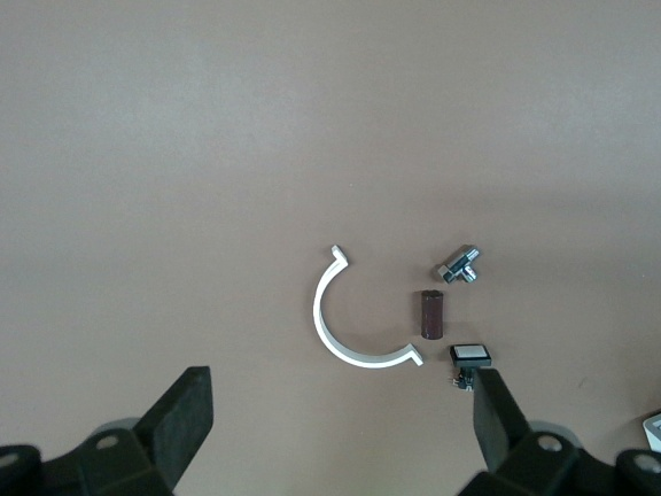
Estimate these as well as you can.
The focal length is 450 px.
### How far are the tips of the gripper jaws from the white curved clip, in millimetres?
450 mm

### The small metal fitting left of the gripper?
No

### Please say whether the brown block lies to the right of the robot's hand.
Yes

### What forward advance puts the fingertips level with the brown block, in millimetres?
421 mm

